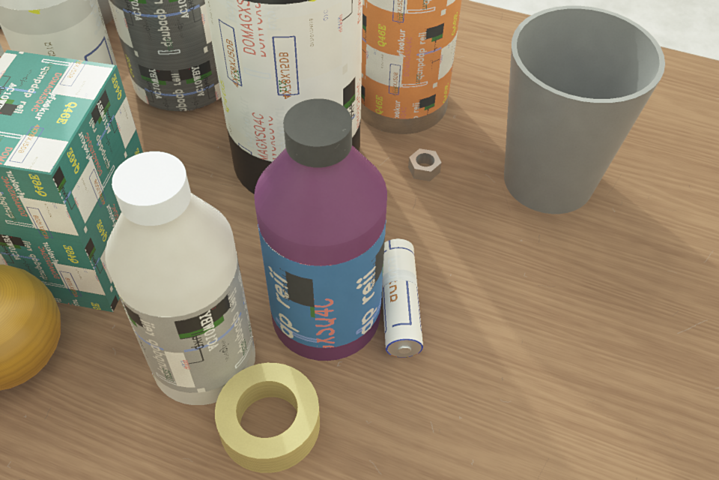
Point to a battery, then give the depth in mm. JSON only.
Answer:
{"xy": [401, 300], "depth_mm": 438}

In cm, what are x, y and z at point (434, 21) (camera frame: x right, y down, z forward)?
(4.6, -13.5, 47.7)

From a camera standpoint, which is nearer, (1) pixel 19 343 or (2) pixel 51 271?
(1) pixel 19 343

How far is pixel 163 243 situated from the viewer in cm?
32.6

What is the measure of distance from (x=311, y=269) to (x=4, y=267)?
17.1cm

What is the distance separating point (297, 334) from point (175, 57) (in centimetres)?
21.8

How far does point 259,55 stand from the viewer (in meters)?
0.412

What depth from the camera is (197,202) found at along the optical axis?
34.0cm

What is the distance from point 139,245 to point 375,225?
0.352 ft

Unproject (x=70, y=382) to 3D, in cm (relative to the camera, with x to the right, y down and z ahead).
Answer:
(-16.1, 7.9, 42.7)

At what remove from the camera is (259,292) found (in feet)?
1.526

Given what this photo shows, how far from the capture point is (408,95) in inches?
20.50

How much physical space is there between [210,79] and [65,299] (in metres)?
0.186

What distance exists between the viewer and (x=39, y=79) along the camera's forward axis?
0.400 m

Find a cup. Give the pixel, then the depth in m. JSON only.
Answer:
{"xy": [565, 126], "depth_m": 0.432}

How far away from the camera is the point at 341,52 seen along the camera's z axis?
42.7 centimetres

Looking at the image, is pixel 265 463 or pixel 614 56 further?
pixel 614 56

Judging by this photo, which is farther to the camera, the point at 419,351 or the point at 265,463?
the point at 419,351

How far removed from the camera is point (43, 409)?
41.7 centimetres
